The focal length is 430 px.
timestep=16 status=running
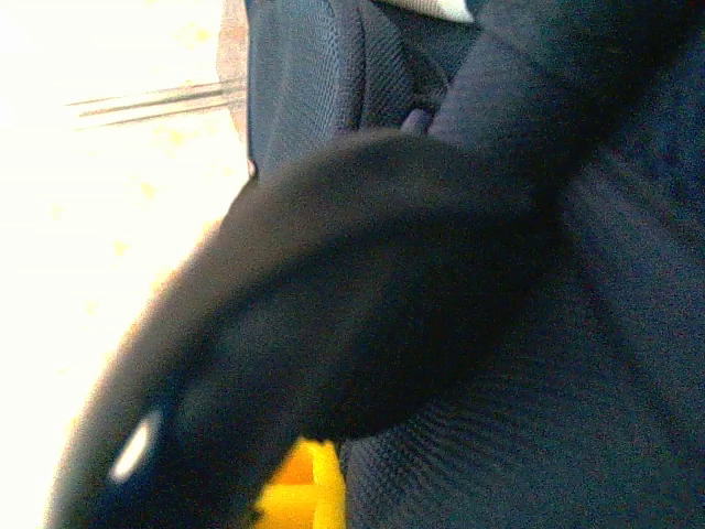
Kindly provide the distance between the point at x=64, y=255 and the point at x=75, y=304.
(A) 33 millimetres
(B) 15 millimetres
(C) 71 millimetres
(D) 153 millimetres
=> (C)
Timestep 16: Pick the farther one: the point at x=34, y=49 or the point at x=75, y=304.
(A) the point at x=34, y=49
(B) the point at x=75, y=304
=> (B)
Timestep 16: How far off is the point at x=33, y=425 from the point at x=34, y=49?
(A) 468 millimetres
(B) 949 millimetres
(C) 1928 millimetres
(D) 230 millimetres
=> (A)
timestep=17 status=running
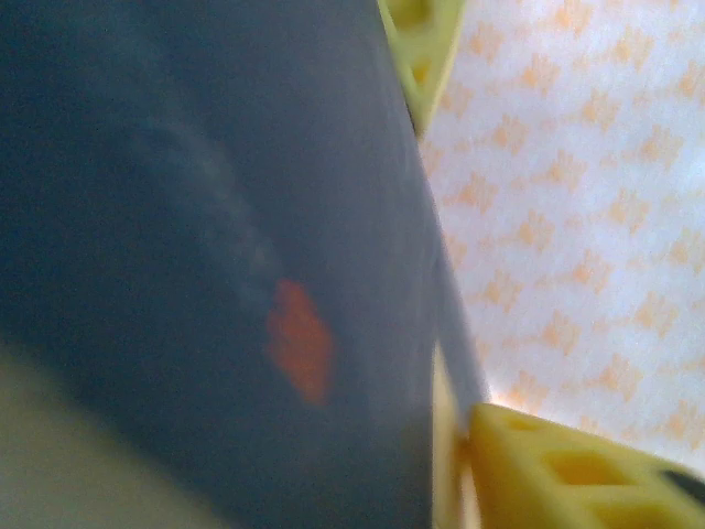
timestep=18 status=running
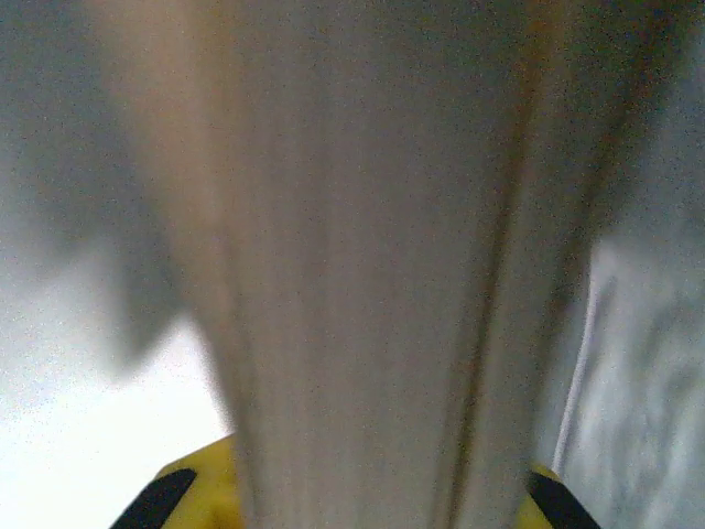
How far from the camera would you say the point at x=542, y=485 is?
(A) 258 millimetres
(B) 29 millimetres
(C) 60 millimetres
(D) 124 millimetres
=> (C)
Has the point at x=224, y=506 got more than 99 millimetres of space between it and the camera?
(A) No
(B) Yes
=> (A)
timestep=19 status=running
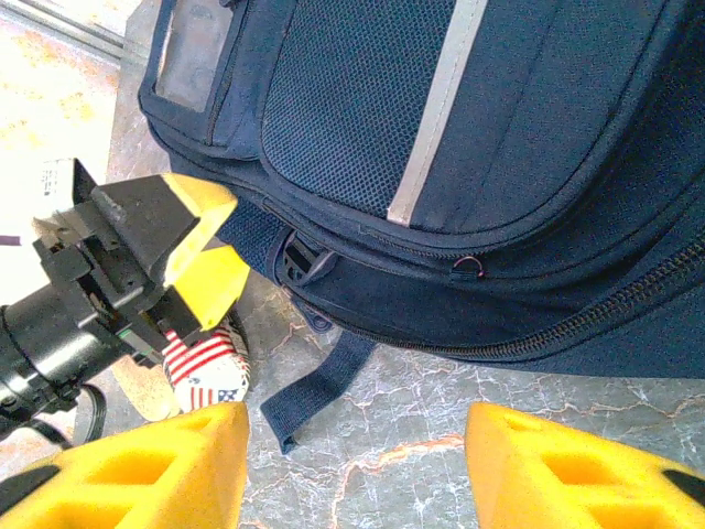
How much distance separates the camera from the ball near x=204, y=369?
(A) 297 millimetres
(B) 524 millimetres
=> (A)
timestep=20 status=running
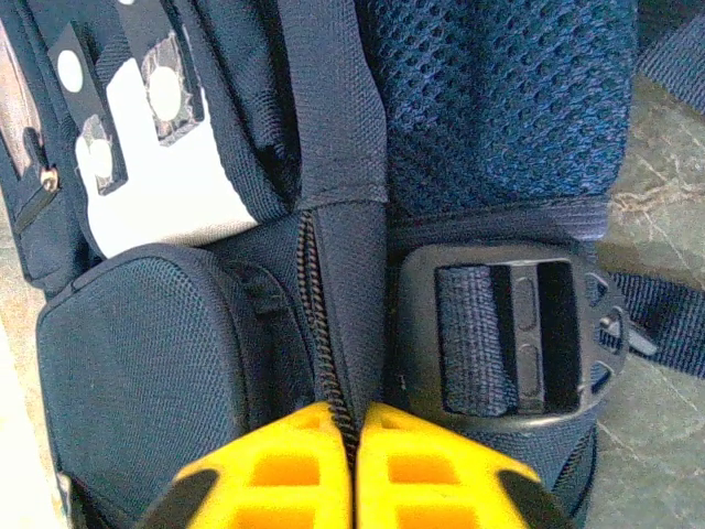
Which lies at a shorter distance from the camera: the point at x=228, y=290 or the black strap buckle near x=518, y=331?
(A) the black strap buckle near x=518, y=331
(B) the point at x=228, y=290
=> (A)
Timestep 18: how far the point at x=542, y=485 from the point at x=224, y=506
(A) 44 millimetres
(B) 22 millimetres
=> (A)
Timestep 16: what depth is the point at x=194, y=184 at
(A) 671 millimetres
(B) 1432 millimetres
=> (A)
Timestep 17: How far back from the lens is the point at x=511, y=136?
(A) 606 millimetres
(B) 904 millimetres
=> (A)
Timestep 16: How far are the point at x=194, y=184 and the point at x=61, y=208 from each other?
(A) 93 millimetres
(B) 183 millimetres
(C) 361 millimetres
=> (B)
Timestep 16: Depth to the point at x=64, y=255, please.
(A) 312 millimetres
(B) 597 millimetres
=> (B)
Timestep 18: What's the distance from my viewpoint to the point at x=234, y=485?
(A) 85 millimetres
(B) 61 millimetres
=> (B)
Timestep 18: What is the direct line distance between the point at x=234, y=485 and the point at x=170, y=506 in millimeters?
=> 9 millimetres
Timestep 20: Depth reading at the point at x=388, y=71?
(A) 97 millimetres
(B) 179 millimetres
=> (A)
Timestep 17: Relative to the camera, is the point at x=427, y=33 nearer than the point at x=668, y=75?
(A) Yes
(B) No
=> (A)
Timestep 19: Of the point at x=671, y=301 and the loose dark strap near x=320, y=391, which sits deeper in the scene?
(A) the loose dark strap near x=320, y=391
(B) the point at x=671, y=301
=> (A)
